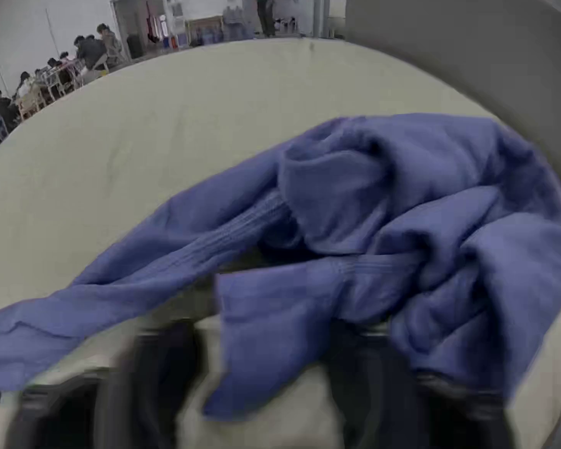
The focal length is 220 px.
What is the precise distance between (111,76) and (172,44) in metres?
5.89

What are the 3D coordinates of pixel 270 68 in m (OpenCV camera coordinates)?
(-0.013, -0.337, 0.398)

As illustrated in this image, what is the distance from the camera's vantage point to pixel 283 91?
0.31m

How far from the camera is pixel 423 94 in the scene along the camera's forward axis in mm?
386

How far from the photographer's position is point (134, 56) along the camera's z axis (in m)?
4.16

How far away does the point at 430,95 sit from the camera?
0.39m

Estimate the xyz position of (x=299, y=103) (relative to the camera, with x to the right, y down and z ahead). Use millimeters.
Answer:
(31, -172, 282)

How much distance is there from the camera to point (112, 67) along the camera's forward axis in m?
2.76

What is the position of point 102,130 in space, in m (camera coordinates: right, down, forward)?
(-0.299, -0.164, 0.267)

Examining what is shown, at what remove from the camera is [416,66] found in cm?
63.2

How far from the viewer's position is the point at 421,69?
2.032ft

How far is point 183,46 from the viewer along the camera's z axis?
4115mm

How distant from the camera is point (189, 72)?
413mm
